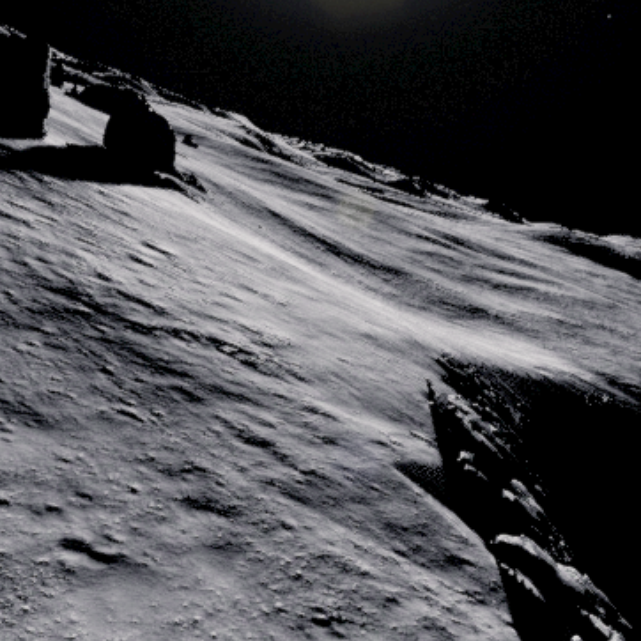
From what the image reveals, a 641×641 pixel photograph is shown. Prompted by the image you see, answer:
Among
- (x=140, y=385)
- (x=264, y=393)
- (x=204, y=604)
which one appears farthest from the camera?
(x=264, y=393)

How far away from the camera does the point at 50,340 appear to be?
14.5 metres

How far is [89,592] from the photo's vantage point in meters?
8.20

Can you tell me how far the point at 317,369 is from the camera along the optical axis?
19350 mm

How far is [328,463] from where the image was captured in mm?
13595

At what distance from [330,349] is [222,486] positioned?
1088 cm

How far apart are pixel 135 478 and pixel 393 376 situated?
41.7ft

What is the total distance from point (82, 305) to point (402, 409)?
10.6m

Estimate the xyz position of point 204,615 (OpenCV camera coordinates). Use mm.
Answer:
(-1668, 4304, 8406)

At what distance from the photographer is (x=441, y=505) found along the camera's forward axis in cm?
1462

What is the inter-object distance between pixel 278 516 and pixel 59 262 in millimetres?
12885

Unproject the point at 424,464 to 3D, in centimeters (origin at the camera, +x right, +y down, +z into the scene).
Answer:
(295, 409, 1586)

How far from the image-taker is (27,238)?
2058cm

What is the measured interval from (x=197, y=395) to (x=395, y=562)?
21.1 ft

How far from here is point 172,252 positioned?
2658 centimetres

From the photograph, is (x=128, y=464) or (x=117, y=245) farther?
(x=117, y=245)

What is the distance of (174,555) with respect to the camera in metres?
9.33

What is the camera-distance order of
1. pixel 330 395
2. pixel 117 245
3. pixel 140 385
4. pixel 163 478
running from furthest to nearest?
pixel 117 245
pixel 330 395
pixel 140 385
pixel 163 478

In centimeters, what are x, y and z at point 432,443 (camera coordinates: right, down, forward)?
(360, 392, 1778)

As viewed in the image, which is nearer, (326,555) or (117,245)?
(326,555)

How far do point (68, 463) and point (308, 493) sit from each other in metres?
4.74

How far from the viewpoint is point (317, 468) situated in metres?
13.2

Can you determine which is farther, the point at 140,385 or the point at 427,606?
the point at 140,385
